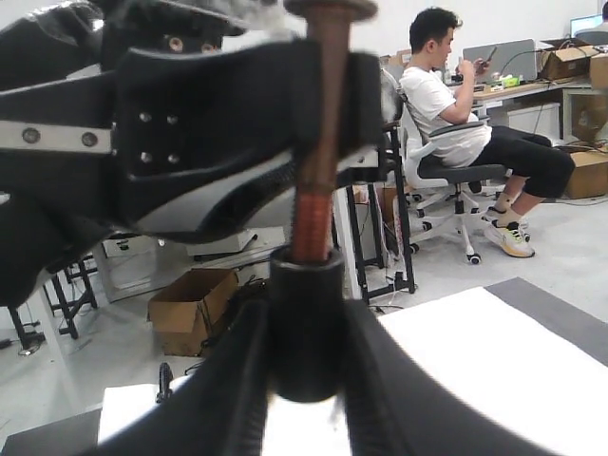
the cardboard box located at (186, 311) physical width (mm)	307
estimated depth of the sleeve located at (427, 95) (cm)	223.2
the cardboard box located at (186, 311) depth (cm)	186.3
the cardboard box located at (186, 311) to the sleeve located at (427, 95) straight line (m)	1.466
